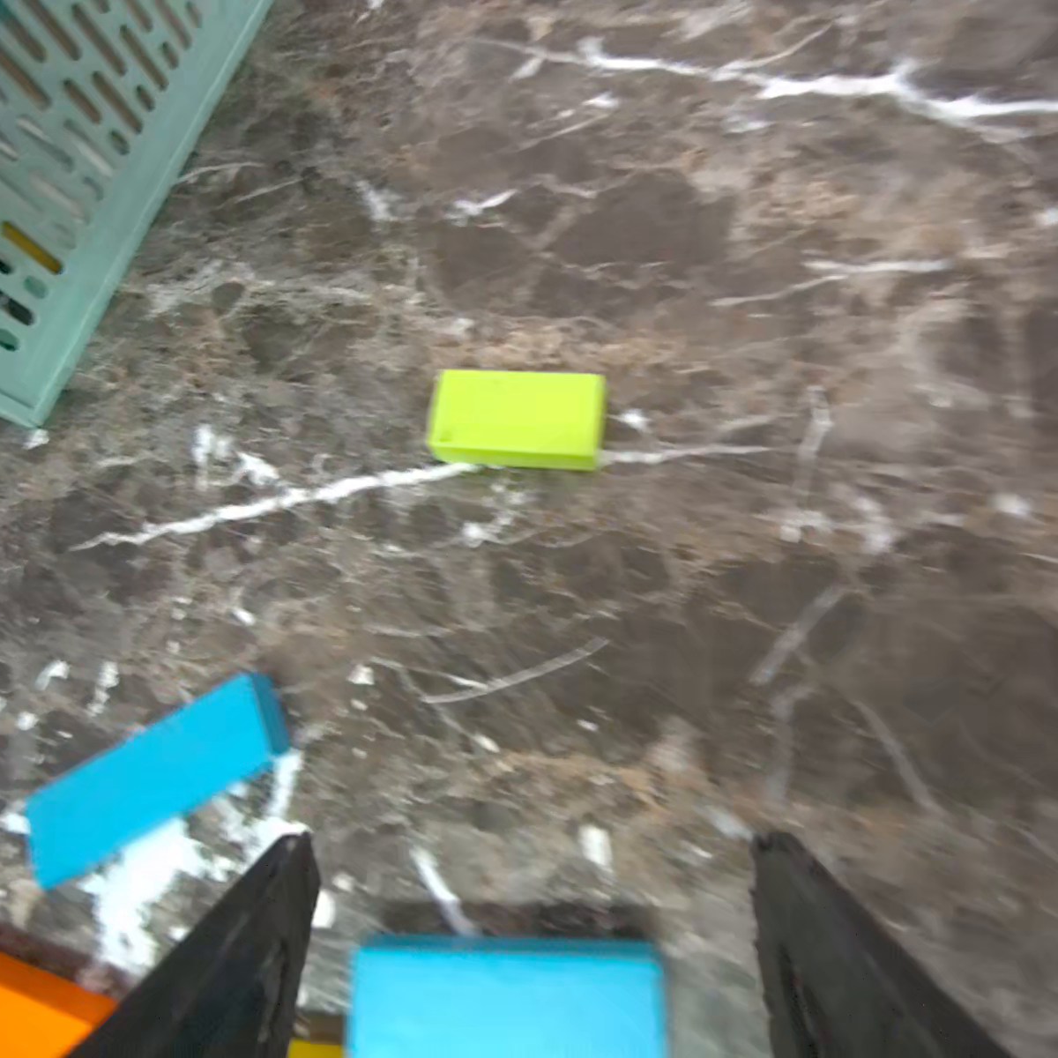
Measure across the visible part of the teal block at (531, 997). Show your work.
Physical size ~ 9.1 cm
Opposite edges: (350, 997), (666, 997)
Apparent size = 666 - 350 = 316 px
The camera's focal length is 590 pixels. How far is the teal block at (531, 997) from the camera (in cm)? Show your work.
Distance = focal length * physical size / apparent size = 590 * 9.1 / 316 = 17.0 cm
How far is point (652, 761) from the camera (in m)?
0.190
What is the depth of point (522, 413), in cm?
21.2
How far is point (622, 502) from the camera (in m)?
0.214
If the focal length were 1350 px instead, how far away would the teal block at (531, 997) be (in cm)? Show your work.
Distance = focal length * physical size / apparent size = 1350 * 9.1 / 316 = 38.9 cm
